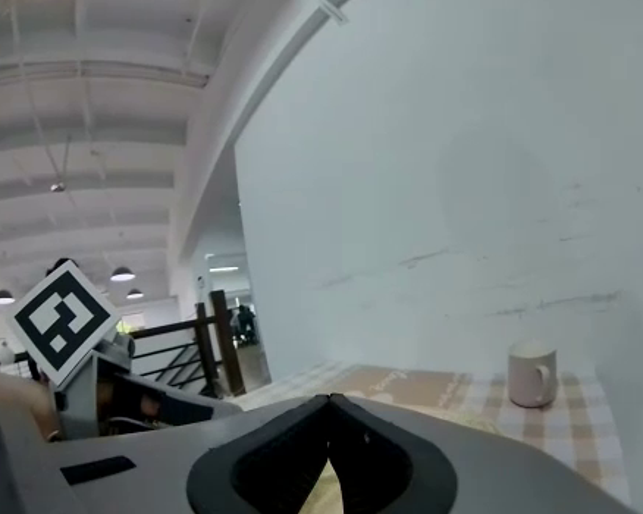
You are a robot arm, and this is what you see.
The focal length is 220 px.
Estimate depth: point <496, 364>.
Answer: 36.0 centimeters
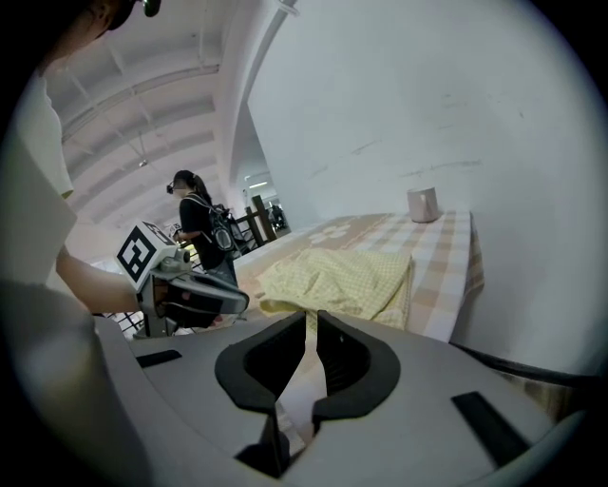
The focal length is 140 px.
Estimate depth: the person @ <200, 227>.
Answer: 99.7 centimeters
